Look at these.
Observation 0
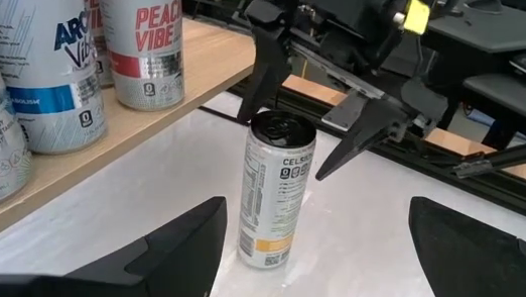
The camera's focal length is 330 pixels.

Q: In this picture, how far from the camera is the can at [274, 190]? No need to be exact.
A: 27 cm
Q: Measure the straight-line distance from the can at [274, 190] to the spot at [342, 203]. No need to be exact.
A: 19 cm
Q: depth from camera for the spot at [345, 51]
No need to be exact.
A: 25 cm
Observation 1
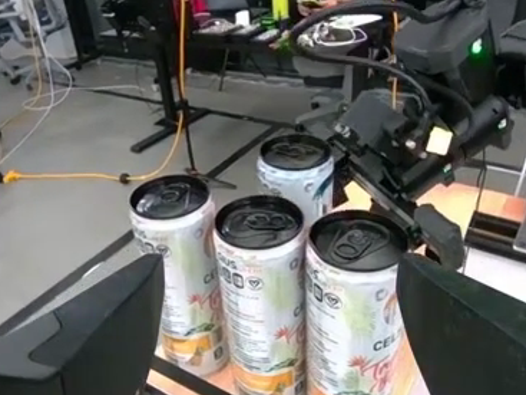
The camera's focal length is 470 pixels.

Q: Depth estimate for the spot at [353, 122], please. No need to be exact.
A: 39 cm
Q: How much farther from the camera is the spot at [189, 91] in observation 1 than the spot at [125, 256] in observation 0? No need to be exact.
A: 375 cm
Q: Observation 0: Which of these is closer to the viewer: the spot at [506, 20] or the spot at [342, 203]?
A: the spot at [342, 203]
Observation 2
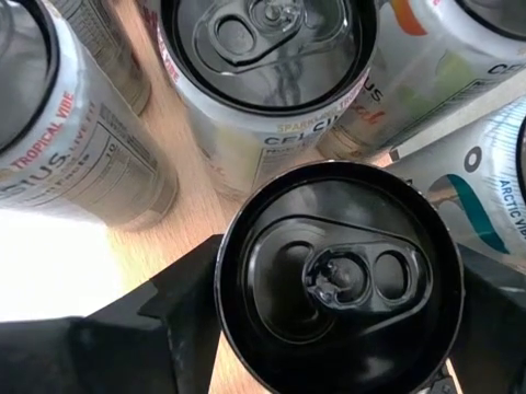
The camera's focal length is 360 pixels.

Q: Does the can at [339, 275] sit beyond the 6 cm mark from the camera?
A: yes
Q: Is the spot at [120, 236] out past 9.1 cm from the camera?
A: yes
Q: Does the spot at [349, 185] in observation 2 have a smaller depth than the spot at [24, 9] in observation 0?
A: yes
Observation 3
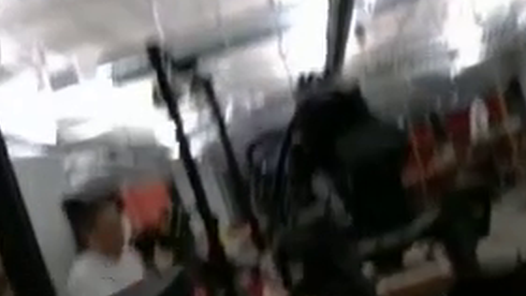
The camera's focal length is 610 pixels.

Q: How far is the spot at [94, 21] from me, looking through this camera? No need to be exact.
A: 436 cm
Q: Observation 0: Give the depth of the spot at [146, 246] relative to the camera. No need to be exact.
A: 7 cm
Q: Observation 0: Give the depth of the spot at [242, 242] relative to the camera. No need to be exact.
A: 33 cm
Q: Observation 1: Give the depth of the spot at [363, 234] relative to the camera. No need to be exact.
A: 26 cm
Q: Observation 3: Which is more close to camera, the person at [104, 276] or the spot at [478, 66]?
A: the person at [104, 276]
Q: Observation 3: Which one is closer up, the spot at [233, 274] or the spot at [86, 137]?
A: the spot at [233, 274]
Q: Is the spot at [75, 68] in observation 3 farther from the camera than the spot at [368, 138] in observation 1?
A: yes
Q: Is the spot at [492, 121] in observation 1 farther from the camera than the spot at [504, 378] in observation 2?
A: yes
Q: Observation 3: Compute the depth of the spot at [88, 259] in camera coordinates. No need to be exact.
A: 255 cm
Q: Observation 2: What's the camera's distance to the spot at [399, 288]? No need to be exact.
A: 8 cm
